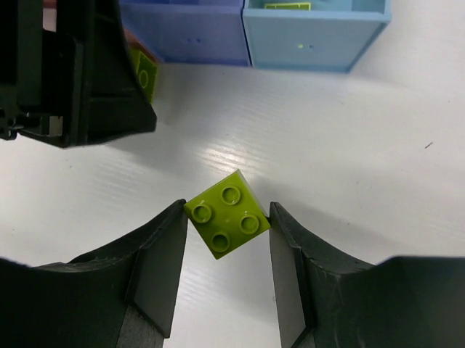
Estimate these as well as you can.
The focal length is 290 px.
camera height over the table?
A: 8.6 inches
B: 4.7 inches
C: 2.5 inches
A
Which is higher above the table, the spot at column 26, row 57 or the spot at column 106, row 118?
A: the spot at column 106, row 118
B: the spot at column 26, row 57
B
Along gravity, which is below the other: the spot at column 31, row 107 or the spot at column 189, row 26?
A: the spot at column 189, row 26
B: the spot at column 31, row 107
A
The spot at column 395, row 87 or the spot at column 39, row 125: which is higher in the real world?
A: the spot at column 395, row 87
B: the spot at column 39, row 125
B
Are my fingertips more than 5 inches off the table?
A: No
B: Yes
A
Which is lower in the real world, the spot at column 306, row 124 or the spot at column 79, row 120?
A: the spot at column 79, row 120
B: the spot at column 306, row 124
B
